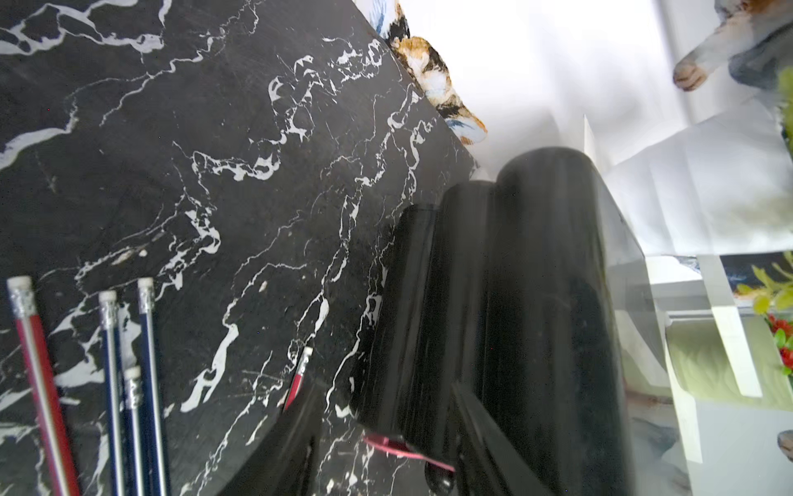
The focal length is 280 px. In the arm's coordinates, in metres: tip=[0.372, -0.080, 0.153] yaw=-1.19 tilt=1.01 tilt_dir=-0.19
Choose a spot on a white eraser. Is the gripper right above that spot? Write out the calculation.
White eraser: at (133, 373)
Spot straight below the gripper: (257, 370)
Error right in the image ≈ -0.068 m
Error up in the image ≈ 0.002 m
Image right, in the arm's axes = (cos(yaw), sin(yaw)) = (cos(-1.19), sin(-1.19)) = (0.372, -0.928)
Image up, in the arm's axes = (-sin(yaw), cos(yaw)) = (0.928, 0.372)
Move = error right · image right + error up · image up = -0.068 · (0.372, -0.928) + 0.002 · (0.928, 0.372) = (-0.023, 0.064) m
Goal = tip + move = (0.372, -0.080) + (-0.023, 0.064) = (0.349, -0.016) m
Distance to move = √((-0.023)² + 0.064²) = 0.068 m
Lined up (within 0.02 m)? 0.068 ≥ 0.02, so no
